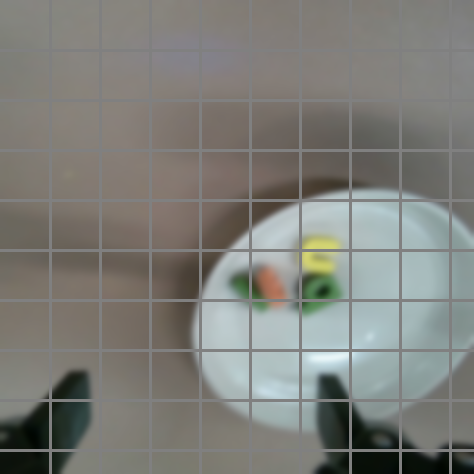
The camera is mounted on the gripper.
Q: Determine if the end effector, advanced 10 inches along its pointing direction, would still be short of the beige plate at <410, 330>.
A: No.
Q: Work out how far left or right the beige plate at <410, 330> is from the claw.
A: Right by 5.7 inches.
